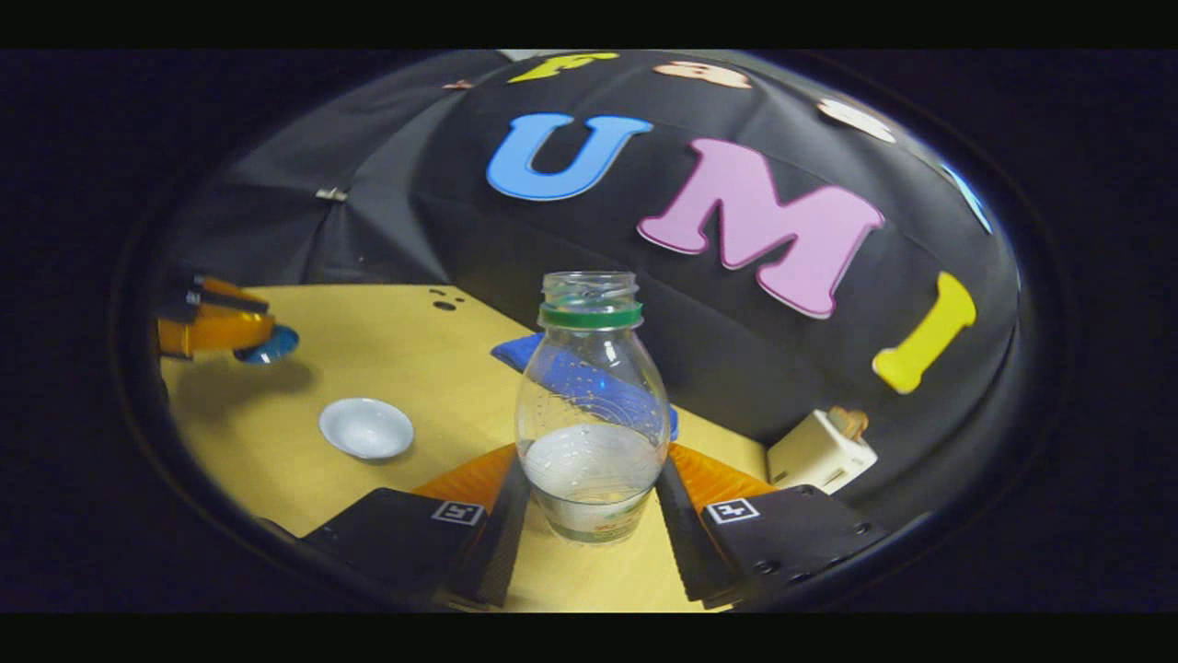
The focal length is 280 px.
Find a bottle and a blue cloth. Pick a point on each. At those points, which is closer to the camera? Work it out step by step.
Bottle: at (594, 408), depth ~ 9.7 cm
Blue cloth: at (513, 353), depth ~ 45.9 cm
Compare the depths: 9.7 < 45.9
Closer: bottle
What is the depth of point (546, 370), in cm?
10.0
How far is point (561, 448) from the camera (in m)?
0.099
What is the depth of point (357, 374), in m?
0.238
